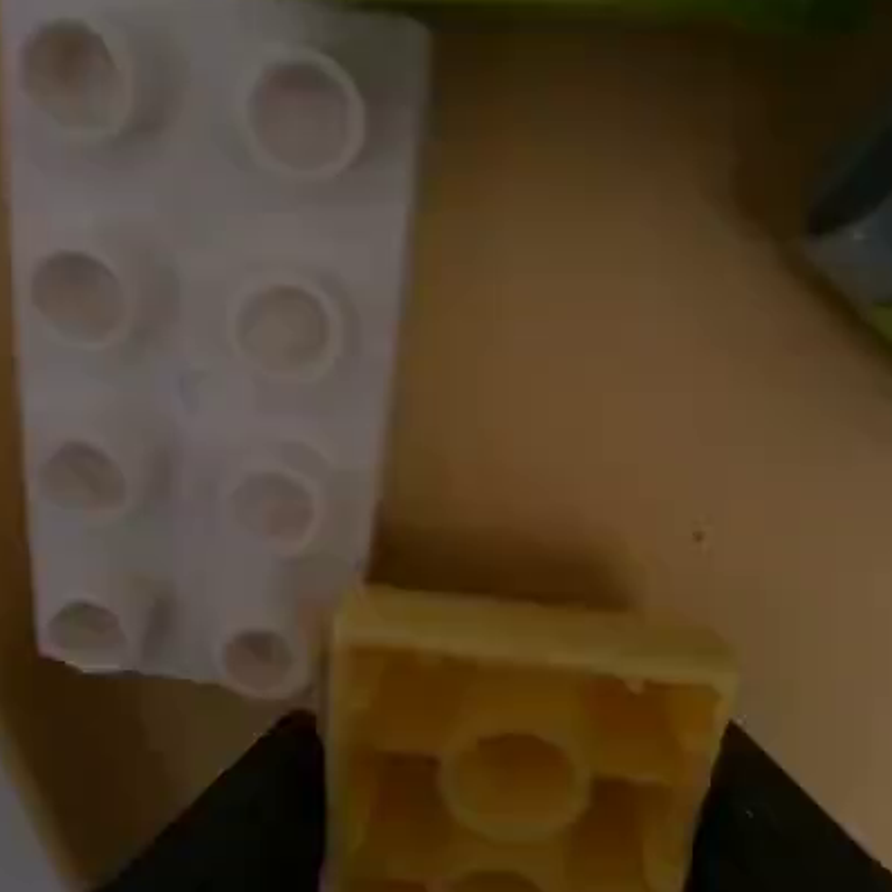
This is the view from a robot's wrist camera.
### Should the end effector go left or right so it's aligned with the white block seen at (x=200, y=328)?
Left

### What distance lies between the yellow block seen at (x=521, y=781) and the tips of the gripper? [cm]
2.6 centimeters

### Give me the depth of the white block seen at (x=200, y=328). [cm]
7.6 centimeters

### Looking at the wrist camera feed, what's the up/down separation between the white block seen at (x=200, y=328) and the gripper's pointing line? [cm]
4.8 centimeters up

